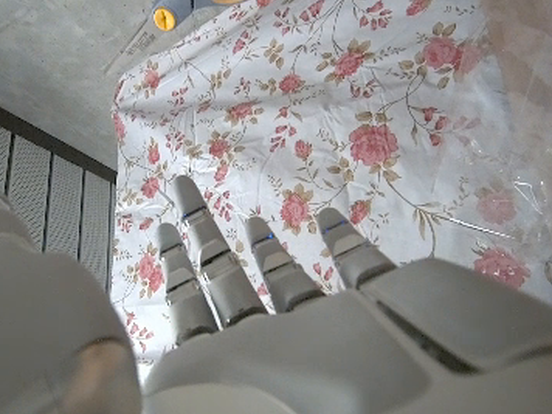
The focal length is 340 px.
distance camera to the spot at pixel [82, 174] (mm): 1651
distance camera to the spot at pixel [321, 185] (mm): 726
distance camera to the spot at pixel [124, 245] (mm): 856
distance camera to the spot at pixel [220, 168] (mm): 808
distance camera to the spot at pixel [470, 264] (mm): 622
